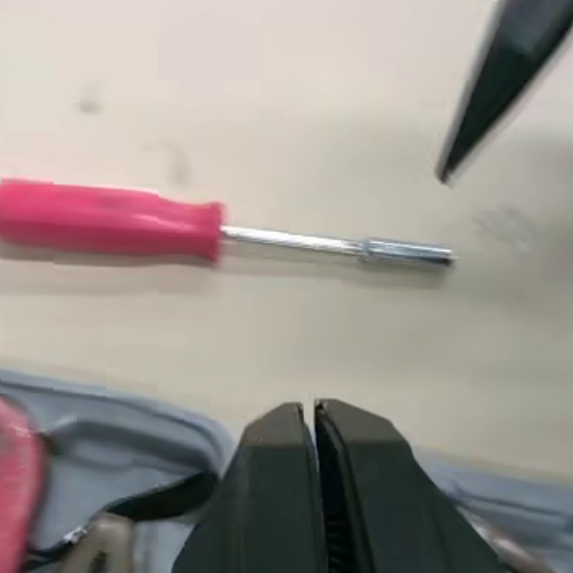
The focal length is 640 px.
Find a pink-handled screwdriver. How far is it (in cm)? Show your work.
Pixel: (28, 213)
Edges: (215, 260), (220, 205)
Apparent size = sqrt((220 - 215)^2 + (260 - 205)^2) = 55 px
Actual size: about 2.0 cm
Depth = focal length * actual size / apparent size = 640 * 2.0 / 55 = 23.3 cm
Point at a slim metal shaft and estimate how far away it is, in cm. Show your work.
Pixel: (363, 248)
Edges: (228, 236), (454, 257)
Apparent size = sqrt((454 - 228)^2 + (257 - 236)^2) = 227 px
Actual size: about 8.4 cm
Depth = focal length * actual size / apparent size = 640 * 8.4 / 227 = 23.7 cm
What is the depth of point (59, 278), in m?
0.227
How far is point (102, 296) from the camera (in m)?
0.224
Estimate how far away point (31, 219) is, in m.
0.224
